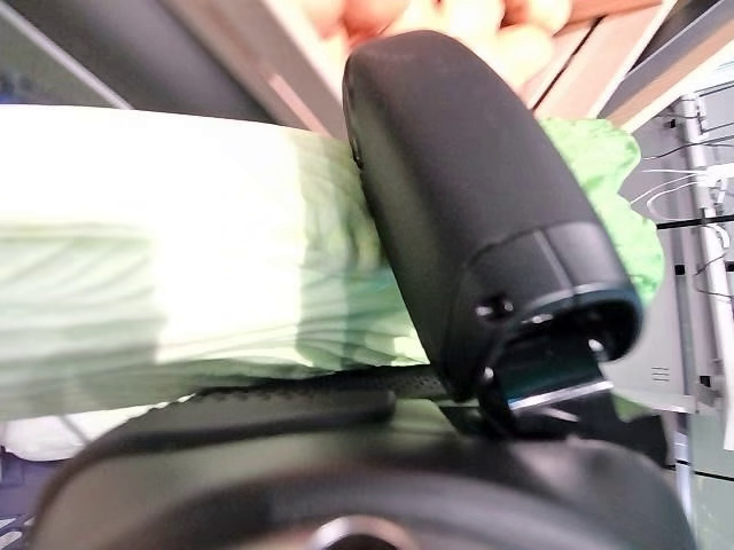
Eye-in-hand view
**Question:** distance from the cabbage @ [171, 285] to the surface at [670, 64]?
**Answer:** About 37.9 centimetres.

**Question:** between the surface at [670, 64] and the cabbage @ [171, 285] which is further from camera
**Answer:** The surface at [670, 64].

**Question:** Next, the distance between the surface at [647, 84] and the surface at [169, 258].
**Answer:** About 36.2 centimetres.

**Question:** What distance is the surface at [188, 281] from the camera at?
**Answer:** About 7.7 centimetres.

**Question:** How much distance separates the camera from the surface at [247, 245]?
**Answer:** About 7.9 centimetres.

